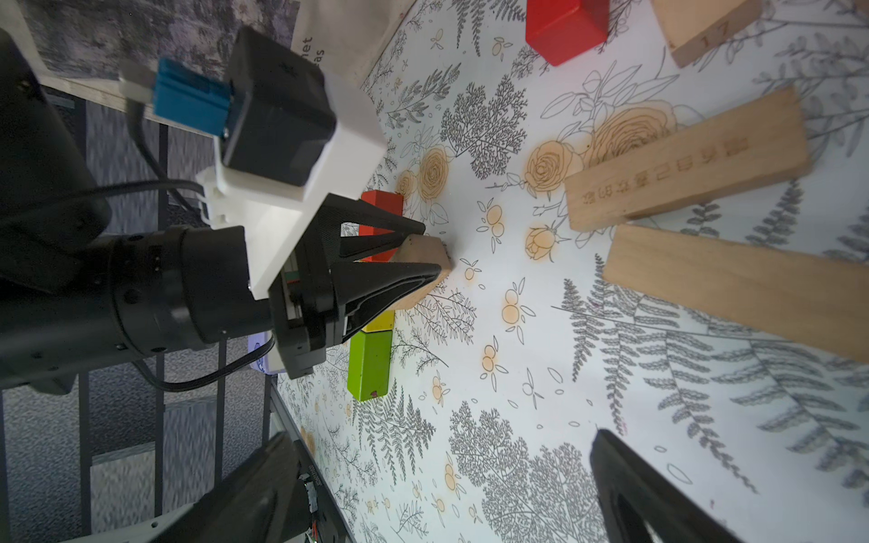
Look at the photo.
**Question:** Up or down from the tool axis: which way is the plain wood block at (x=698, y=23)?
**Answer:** up

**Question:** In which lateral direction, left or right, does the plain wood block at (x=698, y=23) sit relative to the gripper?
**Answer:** right

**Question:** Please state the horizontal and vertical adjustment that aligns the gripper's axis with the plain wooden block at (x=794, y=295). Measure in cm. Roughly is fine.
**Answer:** right 11cm; up 4cm

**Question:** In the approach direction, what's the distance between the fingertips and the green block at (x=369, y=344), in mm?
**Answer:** approximately 162mm

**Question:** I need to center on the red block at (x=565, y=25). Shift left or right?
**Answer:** right

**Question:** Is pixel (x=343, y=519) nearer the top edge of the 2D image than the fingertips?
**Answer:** no

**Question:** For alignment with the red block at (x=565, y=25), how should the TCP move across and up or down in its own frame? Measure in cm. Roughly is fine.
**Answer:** right 6cm; up 12cm

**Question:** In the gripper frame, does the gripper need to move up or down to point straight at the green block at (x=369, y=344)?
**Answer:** down

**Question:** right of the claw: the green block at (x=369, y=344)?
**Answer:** no

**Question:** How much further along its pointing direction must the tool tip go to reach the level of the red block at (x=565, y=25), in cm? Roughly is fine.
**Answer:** approximately 11cm

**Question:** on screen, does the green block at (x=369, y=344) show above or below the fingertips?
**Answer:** above

